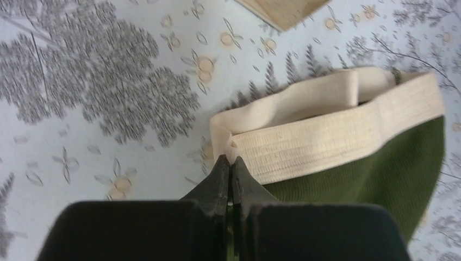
which of the olive cloth near (330, 150) and the green cloth near (388, 179) does the camera see from farther away
Answer: The green cloth.
Give me the width of the cream waistband near (290, 146), please. Round it.
Answer: 6 centimeters.
Range to the cream waistband near (290, 146)? Round it.
Answer: 15 centimeters.
